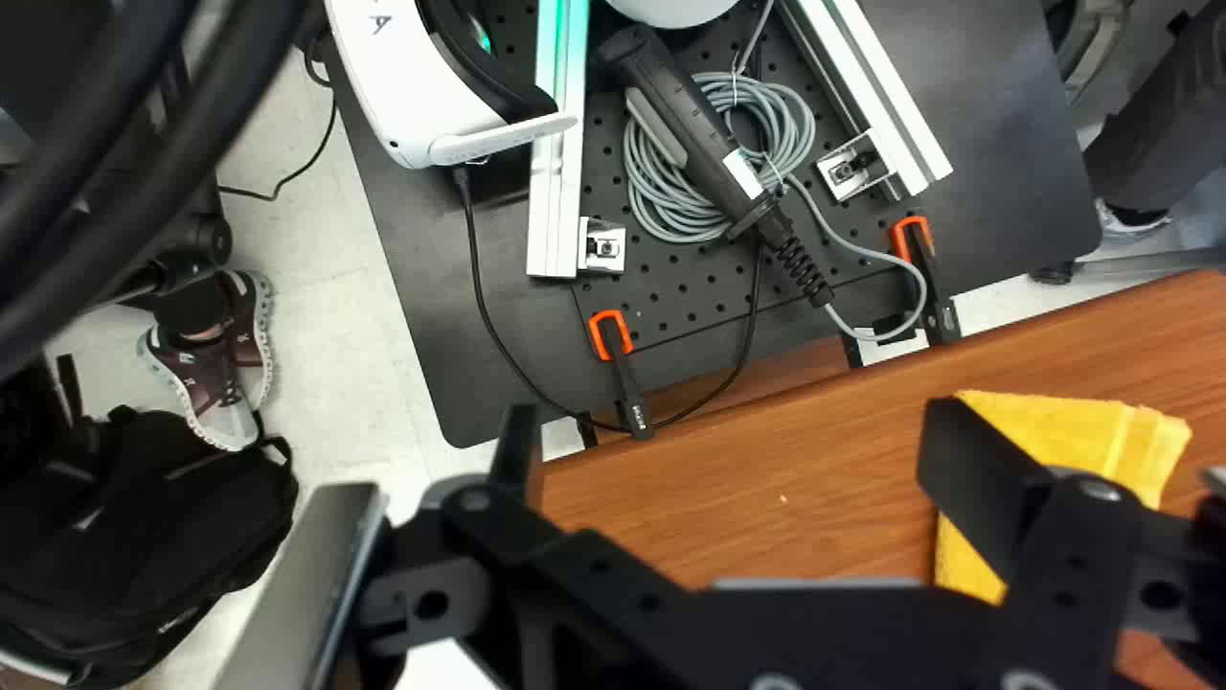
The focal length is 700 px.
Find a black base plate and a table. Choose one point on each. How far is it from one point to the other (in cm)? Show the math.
Black base plate: at (421, 316), depth ≈ 58.9 cm
Table: at (690, 518), depth ≈ 56.2 cm
Difference in the image plane ≈ 27.5 cm
Depth difference = 58.9 - 56.2 = 2.7 cm
Distance = √(difference in the image plane² + depth difference²) = √(27.5² + 2.7²) = 27.6 cm
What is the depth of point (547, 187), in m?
0.552
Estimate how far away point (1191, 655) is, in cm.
11.2
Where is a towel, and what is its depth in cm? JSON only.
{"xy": [1082, 435], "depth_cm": 52.0}
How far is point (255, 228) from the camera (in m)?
1.349
